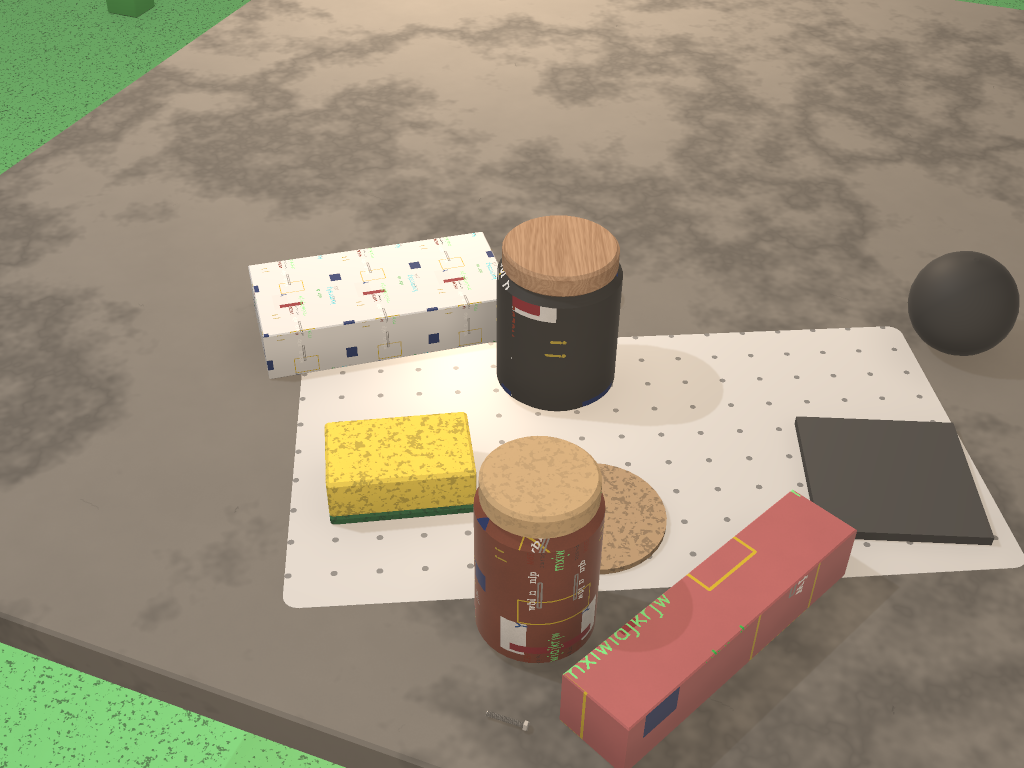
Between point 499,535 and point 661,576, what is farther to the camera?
point 661,576

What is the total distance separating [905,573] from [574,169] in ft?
1.603

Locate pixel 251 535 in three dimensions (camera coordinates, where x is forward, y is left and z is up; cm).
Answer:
(69.5, 15.2, -8.9)

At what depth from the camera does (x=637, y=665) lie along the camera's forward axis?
580mm

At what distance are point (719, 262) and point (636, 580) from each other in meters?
0.335

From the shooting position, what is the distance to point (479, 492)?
1.896 ft

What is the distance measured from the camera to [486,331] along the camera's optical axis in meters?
0.831

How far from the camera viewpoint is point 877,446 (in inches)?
29.55

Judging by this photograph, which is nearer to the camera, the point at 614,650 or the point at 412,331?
the point at 614,650

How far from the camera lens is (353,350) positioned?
80.9 centimetres

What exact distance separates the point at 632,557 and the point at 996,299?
0.313 meters

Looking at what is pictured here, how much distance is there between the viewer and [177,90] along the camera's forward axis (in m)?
1.137

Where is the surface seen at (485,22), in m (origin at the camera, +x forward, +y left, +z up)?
(1.269, 0.028, 0.386)

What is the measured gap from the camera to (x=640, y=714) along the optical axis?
558 mm

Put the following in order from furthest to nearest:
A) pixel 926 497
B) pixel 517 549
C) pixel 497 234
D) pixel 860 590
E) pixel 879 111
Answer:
pixel 879 111
pixel 497 234
pixel 926 497
pixel 860 590
pixel 517 549

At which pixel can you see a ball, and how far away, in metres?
(963, 303), 0.786 metres

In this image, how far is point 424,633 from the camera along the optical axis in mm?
641

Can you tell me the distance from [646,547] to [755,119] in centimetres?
56.0
